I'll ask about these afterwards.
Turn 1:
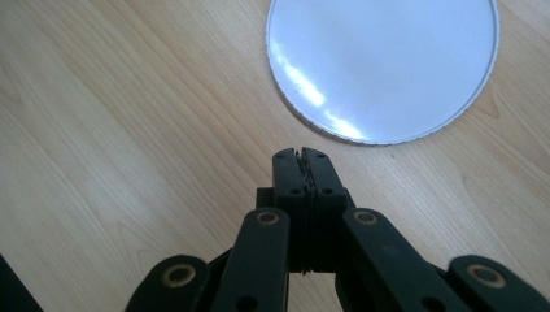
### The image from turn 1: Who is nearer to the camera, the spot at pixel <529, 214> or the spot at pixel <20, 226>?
The spot at pixel <529, 214>.

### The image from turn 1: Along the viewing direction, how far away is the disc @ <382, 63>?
About 21.1 centimetres.

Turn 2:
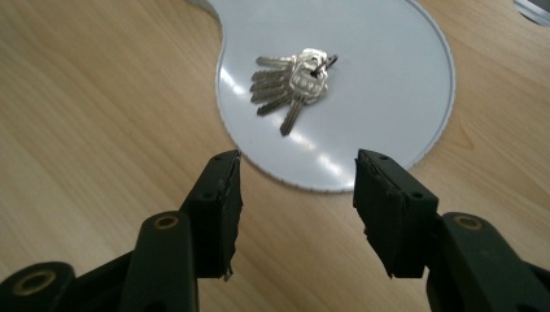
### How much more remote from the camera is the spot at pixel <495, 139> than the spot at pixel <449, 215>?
About 12.4 centimetres.

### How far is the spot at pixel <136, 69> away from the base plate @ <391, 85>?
About 20.2 centimetres.

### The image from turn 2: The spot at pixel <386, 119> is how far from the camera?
About 19.4 centimetres.

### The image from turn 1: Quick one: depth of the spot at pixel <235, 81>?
About 23.0 centimetres.

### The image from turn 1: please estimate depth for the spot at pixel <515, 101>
About 21.1 centimetres.

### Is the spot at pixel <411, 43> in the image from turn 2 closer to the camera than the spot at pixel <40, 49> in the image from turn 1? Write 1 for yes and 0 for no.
1

